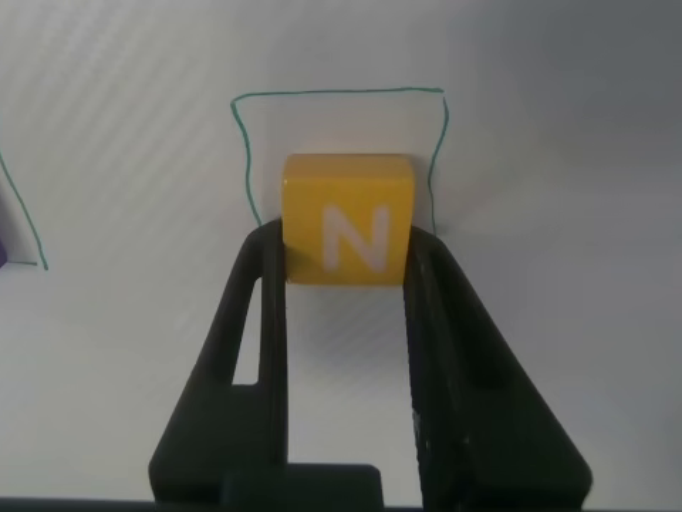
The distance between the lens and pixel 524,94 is 11 cm.
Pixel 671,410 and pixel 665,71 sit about 12 cm from each other.
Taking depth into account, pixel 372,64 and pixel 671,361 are 14 cm apart.
